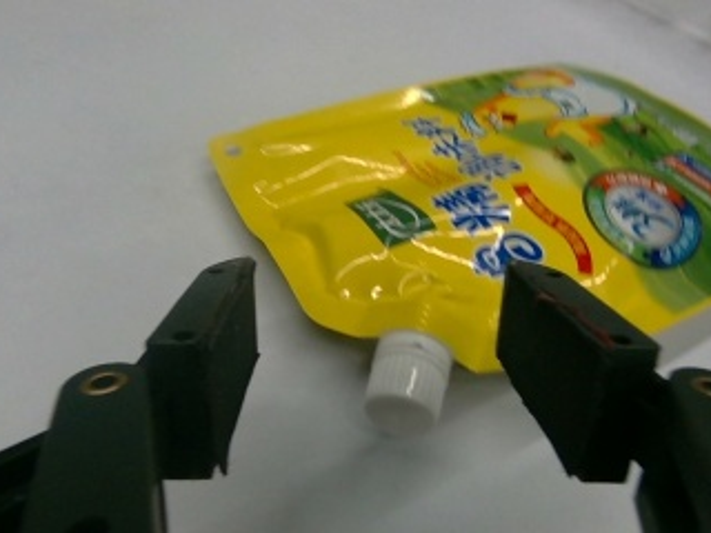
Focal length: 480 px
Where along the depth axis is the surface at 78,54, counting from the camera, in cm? Approx. 25 centimeters
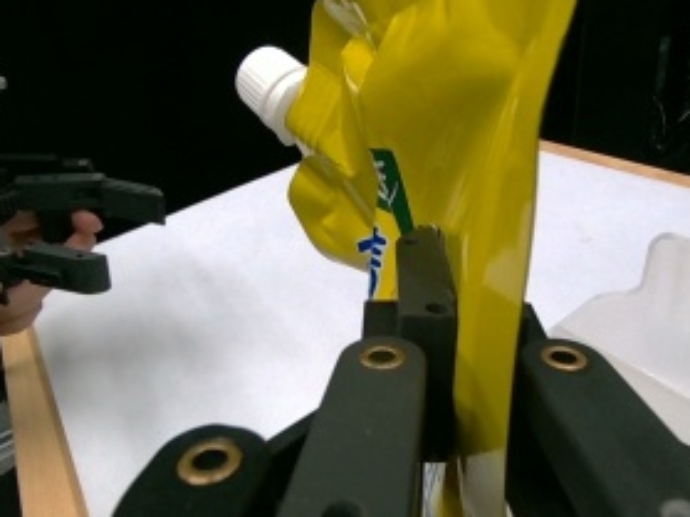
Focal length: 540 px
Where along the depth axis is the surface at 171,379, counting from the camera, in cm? Approx. 38 centimeters
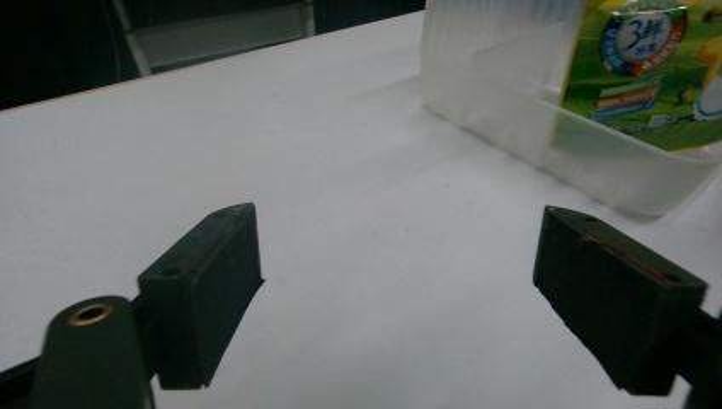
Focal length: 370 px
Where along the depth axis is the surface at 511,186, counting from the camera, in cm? Approx. 26 centimeters
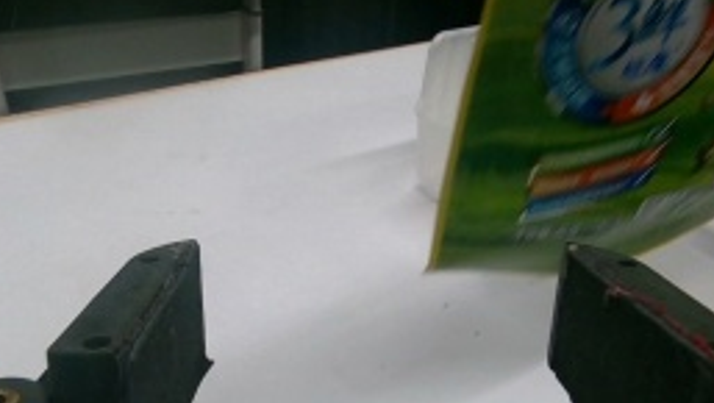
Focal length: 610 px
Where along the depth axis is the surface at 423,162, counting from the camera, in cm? Approx. 38 centimeters
